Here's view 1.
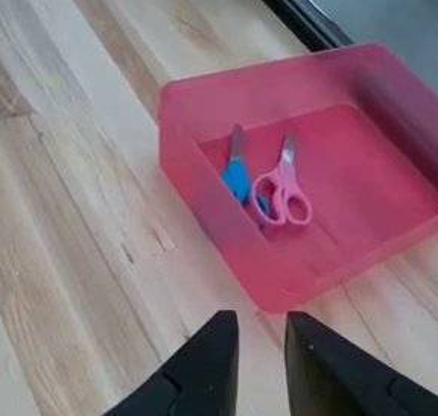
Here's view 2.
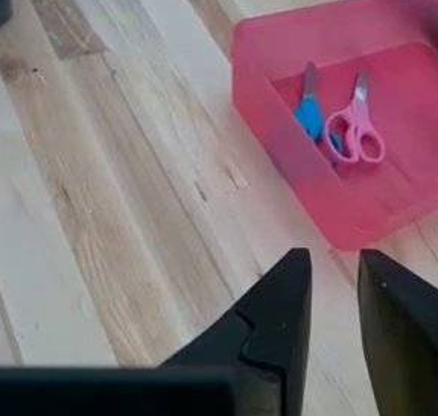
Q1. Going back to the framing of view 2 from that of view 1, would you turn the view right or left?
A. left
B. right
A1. A

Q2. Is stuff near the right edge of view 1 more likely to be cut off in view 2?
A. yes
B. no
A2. A

